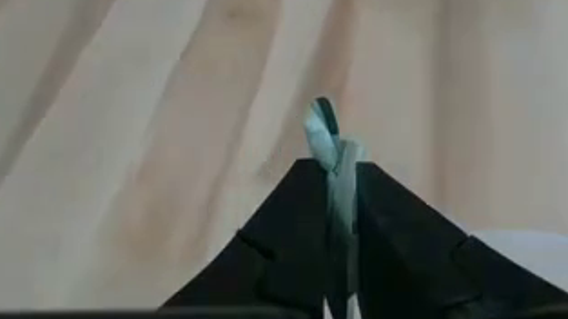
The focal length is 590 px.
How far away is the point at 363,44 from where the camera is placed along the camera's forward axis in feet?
1.094

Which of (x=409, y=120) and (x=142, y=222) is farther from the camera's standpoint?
(x=409, y=120)

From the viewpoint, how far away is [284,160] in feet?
0.910

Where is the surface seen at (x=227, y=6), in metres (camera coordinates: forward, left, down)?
(0.325, 0.031, -0.086)

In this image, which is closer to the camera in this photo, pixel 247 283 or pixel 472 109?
pixel 247 283

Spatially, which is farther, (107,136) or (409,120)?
(409,120)

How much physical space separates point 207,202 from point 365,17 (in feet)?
0.524

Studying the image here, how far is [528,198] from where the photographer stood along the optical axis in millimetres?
300

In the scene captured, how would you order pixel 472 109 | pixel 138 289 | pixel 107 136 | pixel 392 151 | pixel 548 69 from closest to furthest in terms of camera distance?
pixel 138 289 → pixel 107 136 → pixel 392 151 → pixel 472 109 → pixel 548 69

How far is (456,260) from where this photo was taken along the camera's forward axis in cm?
7.0

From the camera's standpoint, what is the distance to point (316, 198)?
0.295 feet

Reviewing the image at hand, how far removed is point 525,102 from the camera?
0.338 meters

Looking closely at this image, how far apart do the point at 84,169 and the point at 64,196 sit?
14mm

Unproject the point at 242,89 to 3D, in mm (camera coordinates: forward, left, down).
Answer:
(295, 21, -35)

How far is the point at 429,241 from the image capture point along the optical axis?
0.245 feet

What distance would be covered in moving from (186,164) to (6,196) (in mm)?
73

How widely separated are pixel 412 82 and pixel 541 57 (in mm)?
101

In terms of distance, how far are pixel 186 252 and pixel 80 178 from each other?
0.177ft

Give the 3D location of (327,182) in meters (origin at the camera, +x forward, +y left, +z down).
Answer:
(0.099, -0.007, 0.004)

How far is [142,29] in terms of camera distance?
300 mm

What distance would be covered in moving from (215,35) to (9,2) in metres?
0.103

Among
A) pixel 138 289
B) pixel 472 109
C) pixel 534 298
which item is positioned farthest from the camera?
pixel 472 109

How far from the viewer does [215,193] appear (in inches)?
10.20
